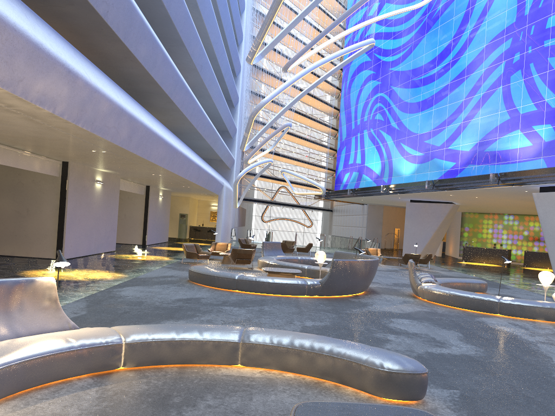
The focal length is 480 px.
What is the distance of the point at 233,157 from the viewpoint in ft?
126

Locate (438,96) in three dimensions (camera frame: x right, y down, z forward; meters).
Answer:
(9.68, -7.70, 28.94)

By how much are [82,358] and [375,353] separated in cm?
314

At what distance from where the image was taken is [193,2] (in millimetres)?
22325

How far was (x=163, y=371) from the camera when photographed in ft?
18.0

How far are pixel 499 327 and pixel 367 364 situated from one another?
577cm

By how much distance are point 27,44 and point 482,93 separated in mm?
23674

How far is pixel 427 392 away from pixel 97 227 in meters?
17.1

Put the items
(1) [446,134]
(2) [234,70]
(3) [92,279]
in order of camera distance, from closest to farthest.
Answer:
(3) [92,279] < (1) [446,134] < (2) [234,70]

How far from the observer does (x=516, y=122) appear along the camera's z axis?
2290 centimetres

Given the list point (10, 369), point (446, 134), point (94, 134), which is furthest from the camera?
point (446, 134)

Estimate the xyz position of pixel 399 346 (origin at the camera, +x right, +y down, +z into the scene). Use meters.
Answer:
(1.89, 1.90, 7.45)

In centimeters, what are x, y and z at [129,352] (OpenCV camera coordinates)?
(-166, 144, 539)

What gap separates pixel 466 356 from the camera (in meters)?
7.13

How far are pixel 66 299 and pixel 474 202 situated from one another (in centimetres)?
2836

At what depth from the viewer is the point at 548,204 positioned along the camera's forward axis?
20.8 m

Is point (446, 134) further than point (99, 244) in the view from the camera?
Yes

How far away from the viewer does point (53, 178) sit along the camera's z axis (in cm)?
1676

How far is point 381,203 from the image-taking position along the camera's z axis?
40.3 meters

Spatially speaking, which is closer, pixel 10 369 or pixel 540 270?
pixel 10 369

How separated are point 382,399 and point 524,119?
21324 mm

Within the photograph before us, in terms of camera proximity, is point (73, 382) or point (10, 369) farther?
point (73, 382)

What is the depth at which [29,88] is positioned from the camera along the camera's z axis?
24.6ft
